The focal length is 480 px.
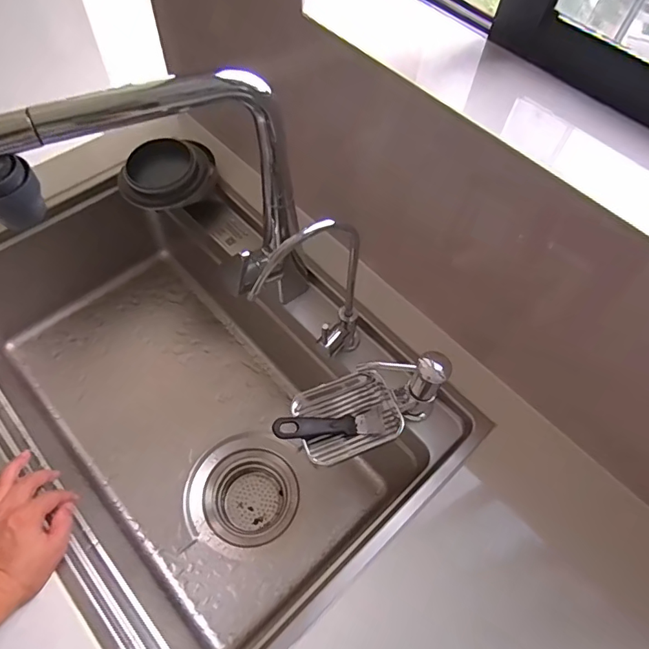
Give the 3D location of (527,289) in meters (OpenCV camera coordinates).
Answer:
(0.279, -0.048, 0.661)

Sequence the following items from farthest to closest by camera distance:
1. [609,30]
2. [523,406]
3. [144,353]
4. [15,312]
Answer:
[15,312] → [144,353] → [523,406] → [609,30]

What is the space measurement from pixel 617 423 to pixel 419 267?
324mm

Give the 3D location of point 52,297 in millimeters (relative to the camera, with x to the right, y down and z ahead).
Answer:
(-576, -57, 1027)

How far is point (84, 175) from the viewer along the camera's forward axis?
76.7cm

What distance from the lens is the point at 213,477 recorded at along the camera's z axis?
0.748 metres

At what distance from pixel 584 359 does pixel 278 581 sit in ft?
1.679

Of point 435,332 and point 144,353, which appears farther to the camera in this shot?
point 144,353

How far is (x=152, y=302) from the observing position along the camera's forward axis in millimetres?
883

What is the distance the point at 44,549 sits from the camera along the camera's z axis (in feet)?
1.531

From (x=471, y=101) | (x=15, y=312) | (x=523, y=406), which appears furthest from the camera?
(x=15, y=312)

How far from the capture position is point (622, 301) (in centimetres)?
59.8

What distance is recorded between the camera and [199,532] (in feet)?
2.294

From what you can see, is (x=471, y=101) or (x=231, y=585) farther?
(x=231, y=585)

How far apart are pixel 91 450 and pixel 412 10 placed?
744 millimetres

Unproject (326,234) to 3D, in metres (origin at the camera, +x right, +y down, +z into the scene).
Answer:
(0.003, -0.115, 0.621)

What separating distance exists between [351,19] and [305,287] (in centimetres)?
33.6

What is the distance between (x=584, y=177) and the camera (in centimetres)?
59.0

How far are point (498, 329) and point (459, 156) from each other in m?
0.243

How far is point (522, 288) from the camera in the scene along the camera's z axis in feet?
2.180

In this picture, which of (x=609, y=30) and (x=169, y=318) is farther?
(x=169, y=318)

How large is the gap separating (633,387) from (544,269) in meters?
0.182

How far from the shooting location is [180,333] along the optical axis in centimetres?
85.9
